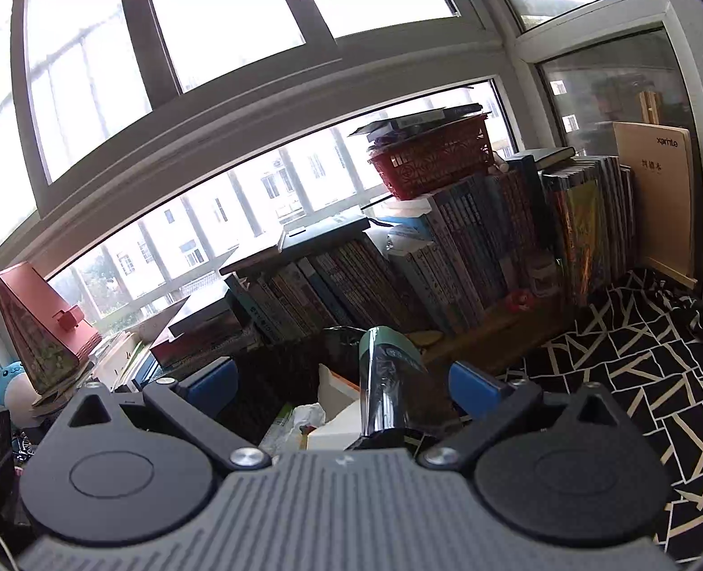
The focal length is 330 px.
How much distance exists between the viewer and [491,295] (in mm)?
533

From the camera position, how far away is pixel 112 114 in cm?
52.1

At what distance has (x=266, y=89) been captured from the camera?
0.479 m

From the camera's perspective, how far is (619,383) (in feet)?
1.162

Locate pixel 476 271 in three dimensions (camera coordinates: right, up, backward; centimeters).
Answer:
(20.1, 2.2, -51.5)

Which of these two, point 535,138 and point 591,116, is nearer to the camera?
point 591,116

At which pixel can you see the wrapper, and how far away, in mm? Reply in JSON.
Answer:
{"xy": [386, 380], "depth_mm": 262}

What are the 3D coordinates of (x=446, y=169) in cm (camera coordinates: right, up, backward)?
(14.9, 18.1, -48.7)

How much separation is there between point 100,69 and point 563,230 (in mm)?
1008

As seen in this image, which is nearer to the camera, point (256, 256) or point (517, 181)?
point (256, 256)

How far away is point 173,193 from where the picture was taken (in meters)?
0.529

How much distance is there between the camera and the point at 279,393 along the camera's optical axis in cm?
41.0

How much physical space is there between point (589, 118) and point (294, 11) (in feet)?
2.087

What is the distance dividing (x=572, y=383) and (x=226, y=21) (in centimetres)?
87.8

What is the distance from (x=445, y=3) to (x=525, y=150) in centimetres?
38.5

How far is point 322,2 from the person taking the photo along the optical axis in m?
0.490

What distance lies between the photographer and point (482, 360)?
0.514 metres

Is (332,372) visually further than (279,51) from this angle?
No
